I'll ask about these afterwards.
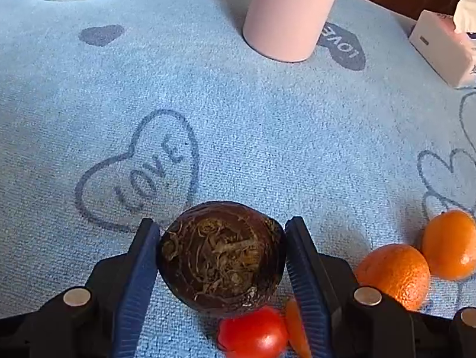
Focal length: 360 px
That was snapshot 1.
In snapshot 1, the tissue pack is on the right.
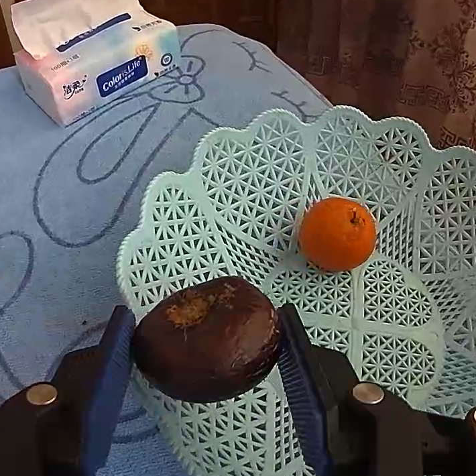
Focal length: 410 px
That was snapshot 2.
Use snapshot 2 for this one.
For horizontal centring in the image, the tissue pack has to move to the right.
